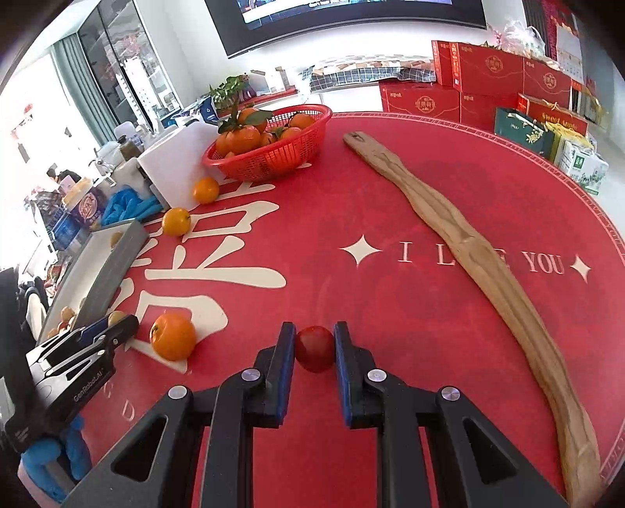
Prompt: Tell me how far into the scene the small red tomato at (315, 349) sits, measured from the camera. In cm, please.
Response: The depth is 10.3 cm.

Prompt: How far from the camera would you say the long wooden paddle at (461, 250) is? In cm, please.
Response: 13.6 cm, roughly.

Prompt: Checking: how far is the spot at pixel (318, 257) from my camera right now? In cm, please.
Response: Roughly 17.3 cm.

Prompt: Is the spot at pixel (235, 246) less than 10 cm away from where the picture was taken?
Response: no

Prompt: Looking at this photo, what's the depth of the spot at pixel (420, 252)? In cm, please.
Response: 15.3 cm from the camera.

